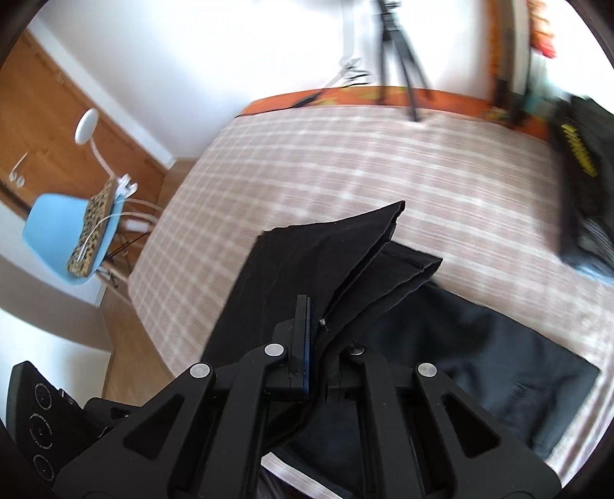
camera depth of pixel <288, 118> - 0.450 meters
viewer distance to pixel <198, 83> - 0.580 meters
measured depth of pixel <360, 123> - 0.353 meters
